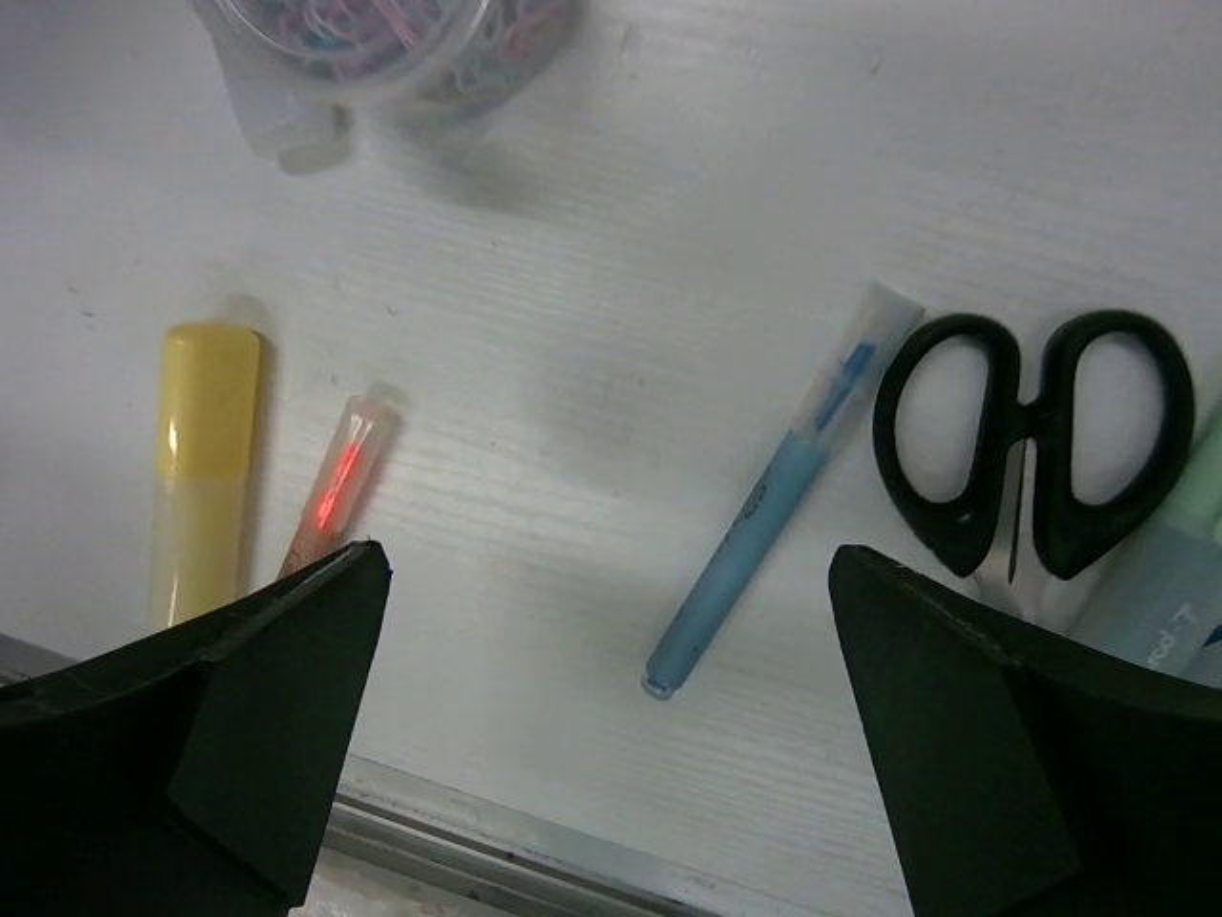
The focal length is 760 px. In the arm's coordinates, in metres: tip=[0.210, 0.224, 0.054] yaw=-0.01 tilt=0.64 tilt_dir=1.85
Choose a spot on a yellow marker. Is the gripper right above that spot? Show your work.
Yellow marker: at (210, 362)
Spot straight below the gripper: (645, 491)
Offset right in the image: about -0.110 m
Offset up in the image: about 0.034 m
Image right, in the arm's axes = (cos(yaw), sin(yaw)) = (cos(-0.01), sin(-0.01)) = (1.000, -0.010)
Image up, in the arm's axes = (-sin(yaw), cos(yaw)) = (0.010, 1.000)
Move = offset right * image right + offset up * image up = -0.110 * (1.000, -0.010) + 0.034 * (0.010, 1.000) = (-0.110, 0.035) m
New position = tip + move = (0.210, 0.224) + (-0.110, 0.035) = (0.100, 0.259) m
Distance to move = sqrt((-0.110)^2 + 0.035^2) = 0.115 m
Lined up (within 0.02 m)? 0.115 >= 0.02, so no
